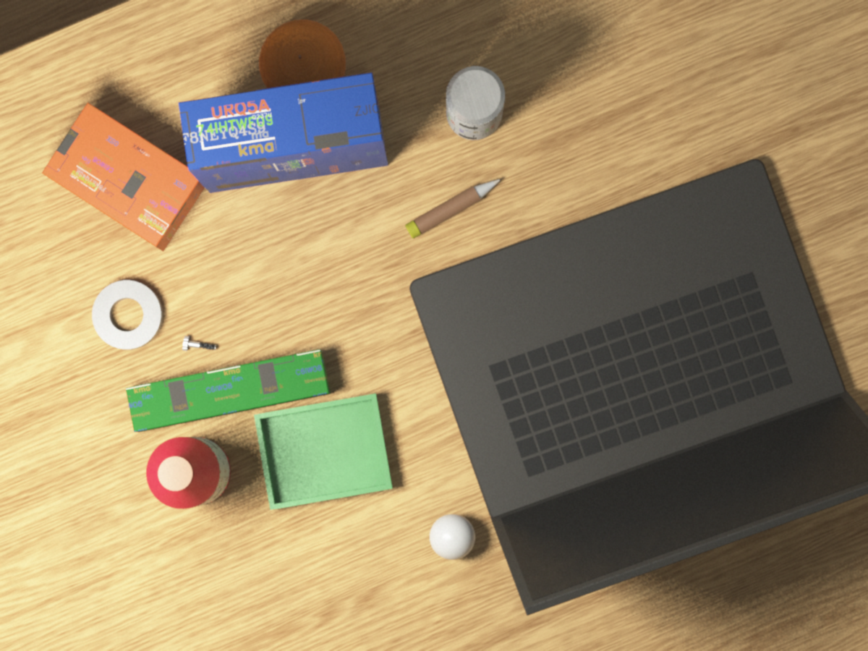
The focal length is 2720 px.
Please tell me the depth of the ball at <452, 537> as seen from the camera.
Looking through the camera, the ball at <452, 537> is about 2.52 metres away.
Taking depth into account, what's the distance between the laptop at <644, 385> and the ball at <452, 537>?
Going straight from the laptop at <644, 385> to the ball at <452, 537> covers 0.23 metres.
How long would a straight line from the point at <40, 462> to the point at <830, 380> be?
The straight-line distance between the point at <40, 462> and the point at <830, 380> is 0.75 metres.
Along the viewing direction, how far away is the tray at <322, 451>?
From the viewpoint of this photo, the tray at <322, 451> is 2.57 metres away.
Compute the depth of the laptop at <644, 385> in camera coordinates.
In this image, the depth of the laptop at <644, 385> is roughly 2.56 metres.
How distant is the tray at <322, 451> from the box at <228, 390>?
The Euclidean distance from the box at <228, 390> to the tray at <322, 451> measures 0.11 metres.
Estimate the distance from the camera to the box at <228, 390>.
Seen from the camera, the box at <228, 390> lies at a depth of 2.53 metres.
